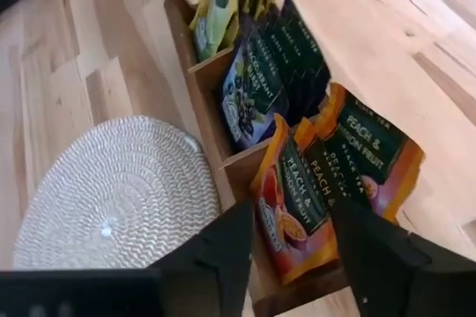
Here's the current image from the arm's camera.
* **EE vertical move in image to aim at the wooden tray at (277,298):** down
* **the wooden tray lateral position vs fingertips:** left by 0.7 cm
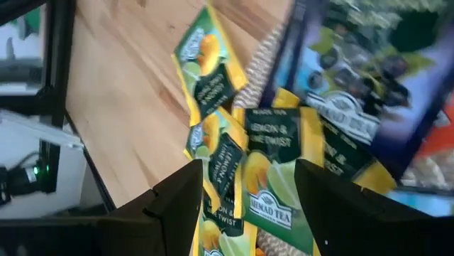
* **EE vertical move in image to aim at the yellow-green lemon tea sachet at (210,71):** up
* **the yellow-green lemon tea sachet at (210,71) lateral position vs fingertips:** left by 2.6 cm
